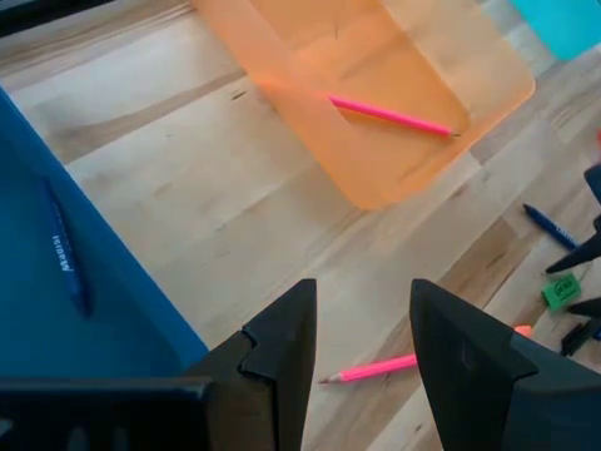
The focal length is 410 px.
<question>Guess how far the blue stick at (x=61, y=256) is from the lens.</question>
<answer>roughly 251 mm</answer>
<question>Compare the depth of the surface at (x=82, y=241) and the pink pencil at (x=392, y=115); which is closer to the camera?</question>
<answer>the surface at (x=82, y=241)</answer>
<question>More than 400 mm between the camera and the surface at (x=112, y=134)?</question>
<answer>no</answer>
